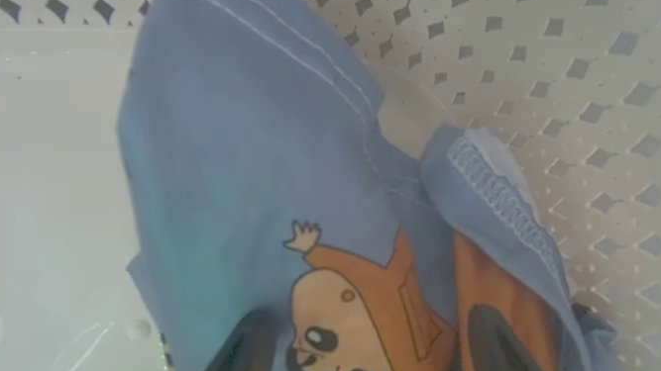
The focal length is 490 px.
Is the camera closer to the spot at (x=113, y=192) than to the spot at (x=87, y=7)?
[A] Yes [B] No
B

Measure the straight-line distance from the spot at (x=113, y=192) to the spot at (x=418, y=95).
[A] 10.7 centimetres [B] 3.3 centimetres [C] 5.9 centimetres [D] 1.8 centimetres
A

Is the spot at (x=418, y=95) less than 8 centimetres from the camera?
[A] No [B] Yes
A

